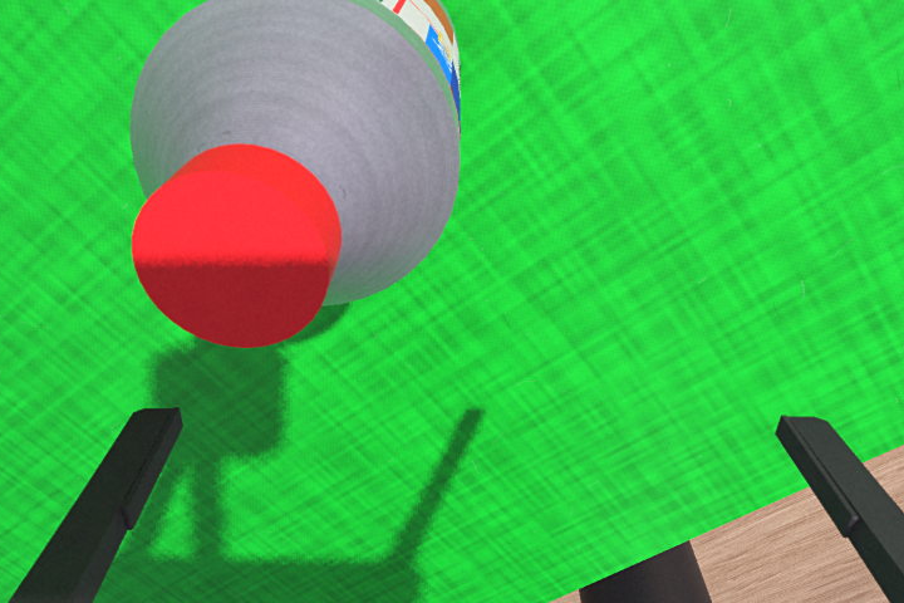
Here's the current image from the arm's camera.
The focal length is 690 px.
the bottle left/right of gripper - Left.
pre-approach end effector alignment for point (155, 8) - 103mm left, 52mm up.
point (888, 390) side-to-side offset from the gripper axis - 191mm right.
forward distance from the jaw tips along the tool axis to the bottle - 21mm.
